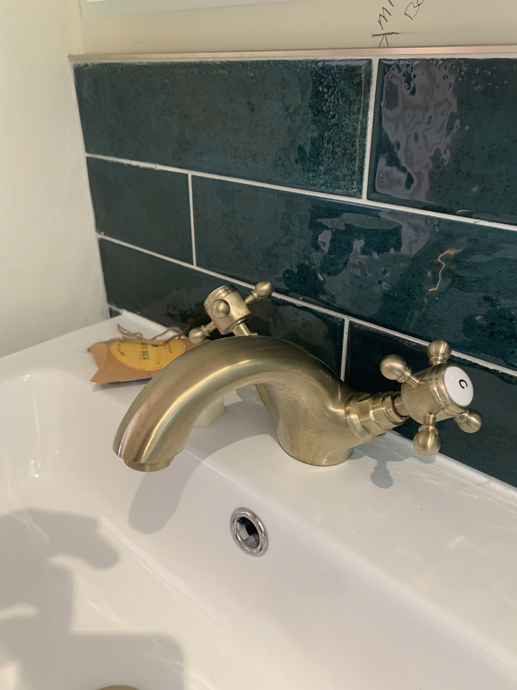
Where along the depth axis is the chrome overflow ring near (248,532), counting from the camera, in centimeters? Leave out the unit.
46.4
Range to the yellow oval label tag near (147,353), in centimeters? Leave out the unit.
57.2
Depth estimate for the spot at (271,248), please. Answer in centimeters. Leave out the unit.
51.1
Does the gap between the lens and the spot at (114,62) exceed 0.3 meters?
Yes.
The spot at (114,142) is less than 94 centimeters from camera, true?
Yes.
